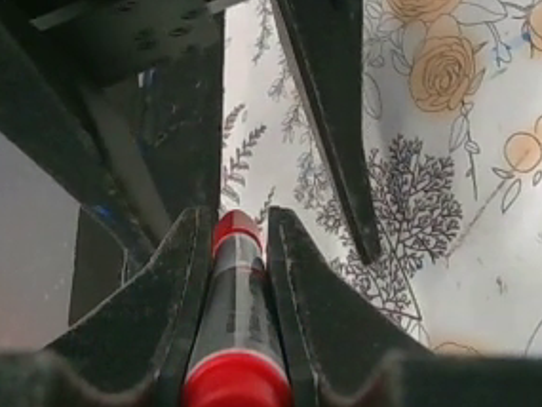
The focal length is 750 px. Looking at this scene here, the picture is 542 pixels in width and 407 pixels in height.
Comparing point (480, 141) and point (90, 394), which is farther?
point (480, 141)

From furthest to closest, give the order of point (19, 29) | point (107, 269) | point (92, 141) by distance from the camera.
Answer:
point (107, 269), point (92, 141), point (19, 29)

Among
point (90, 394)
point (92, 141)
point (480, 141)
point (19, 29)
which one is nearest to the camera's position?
point (90, 394)

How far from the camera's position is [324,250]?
271 mm

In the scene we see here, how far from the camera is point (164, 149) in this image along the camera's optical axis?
366 mm

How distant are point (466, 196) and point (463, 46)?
5.1 cm

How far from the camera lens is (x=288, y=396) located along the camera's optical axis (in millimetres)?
74

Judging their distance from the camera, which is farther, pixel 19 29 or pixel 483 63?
pixel 483 63

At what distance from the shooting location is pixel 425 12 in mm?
257

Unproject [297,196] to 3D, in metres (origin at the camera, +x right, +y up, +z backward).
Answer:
(0.010, 0.003, -0.287)

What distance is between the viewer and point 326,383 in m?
0.071

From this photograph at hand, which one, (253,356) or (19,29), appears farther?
(19,29)

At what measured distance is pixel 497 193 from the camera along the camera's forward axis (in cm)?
22.3

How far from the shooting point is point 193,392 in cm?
7.2

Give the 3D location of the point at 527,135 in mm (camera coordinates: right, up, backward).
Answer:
(75, 20, -219)

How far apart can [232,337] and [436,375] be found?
4.7 cm

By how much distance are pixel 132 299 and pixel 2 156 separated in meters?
0.460

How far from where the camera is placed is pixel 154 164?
370 millimetres

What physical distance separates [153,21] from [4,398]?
17.0cm

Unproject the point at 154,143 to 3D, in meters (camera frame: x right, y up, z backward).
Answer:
(-0.059, 0.031, -0.375)

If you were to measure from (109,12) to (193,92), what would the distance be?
6.91 inches

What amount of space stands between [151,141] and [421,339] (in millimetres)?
193

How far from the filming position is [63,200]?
435mm
